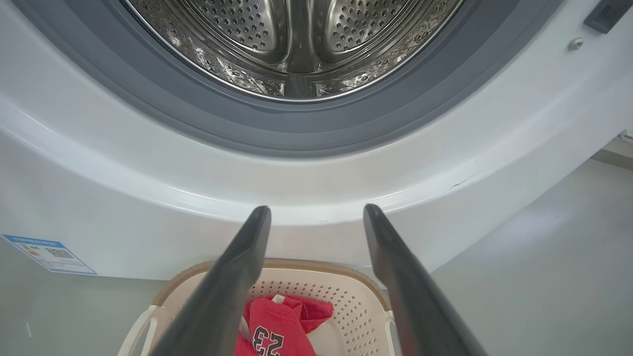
**Question:** between the point at (265, 98) and the point at (453, 247) which is further from camera
**Answer:** point at (453, 247)

**Question:** In this image, which is closer: the point at (566, 337) or the point at (320, 239)?
**Answer:** point at (320, 239)

**Question:** Can you tell how far the point at (344, 304) is from the camera in inches?
**Answer:** 15.3

**Question:** What's the camera depth reading for the point at (499, 281) in inches?
**Answer:** 23.3

